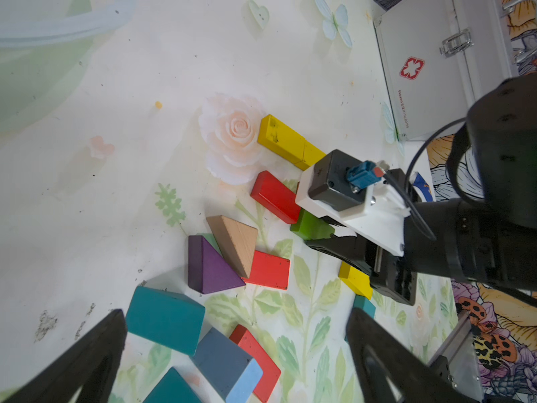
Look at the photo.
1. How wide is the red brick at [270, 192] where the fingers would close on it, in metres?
Best guess: 0.032 metres.
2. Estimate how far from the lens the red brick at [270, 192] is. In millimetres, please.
Estimated at 241 millimetres.
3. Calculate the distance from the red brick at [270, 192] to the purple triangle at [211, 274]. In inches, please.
Looks like 4.1 inches.
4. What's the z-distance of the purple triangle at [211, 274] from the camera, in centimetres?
Approximately 17.6 centimetres.
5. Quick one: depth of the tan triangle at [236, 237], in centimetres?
19.5 centimetres.
